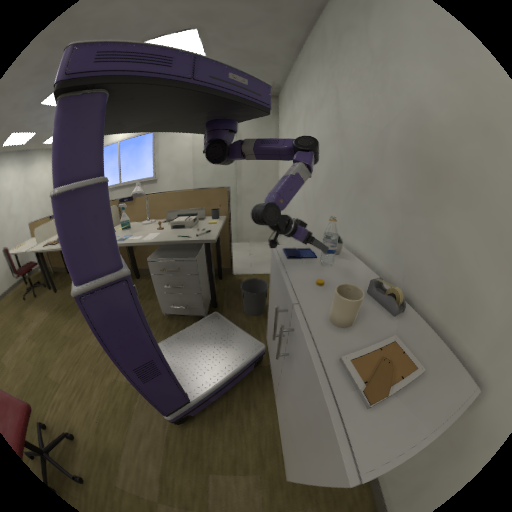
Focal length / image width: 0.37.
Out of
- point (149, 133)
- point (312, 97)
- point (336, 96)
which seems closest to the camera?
point (336, 96)

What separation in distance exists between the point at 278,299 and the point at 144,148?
3453 millimetres

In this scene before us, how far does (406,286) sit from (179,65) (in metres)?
1.004

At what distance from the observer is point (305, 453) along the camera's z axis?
0.289m

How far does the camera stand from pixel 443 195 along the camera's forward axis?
0.331 metres

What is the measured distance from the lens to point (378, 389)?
0.242 metres

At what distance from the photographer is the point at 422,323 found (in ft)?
1.291

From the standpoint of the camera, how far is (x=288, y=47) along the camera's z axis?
1035mm

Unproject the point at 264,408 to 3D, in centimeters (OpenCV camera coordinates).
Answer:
(4.9, 88.7, 83.6)

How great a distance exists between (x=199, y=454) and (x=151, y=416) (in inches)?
14.51

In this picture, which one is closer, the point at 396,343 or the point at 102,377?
the point at 396,343

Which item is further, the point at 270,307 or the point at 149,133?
the point at 149,133

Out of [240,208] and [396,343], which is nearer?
[396,343]

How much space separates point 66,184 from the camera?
9.19 inches

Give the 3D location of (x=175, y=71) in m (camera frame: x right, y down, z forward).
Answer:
(-0.211, -0.484, 0.286)

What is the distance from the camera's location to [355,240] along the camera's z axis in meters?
0.887

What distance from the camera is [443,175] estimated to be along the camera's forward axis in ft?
1.030

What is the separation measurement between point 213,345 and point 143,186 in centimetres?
311.7

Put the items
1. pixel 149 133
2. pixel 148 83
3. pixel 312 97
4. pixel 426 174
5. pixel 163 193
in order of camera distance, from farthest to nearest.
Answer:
pixel 149 133 > pixel 163 193 > pixel 312 97 > pixel 426 174 > pixel 148 83

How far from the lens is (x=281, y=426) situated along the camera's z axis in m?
0.619

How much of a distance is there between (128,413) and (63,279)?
279.7cm

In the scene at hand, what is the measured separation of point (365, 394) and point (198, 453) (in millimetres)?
955

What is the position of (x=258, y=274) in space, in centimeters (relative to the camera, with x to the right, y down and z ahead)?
(3.1, 23.0, 232.4)
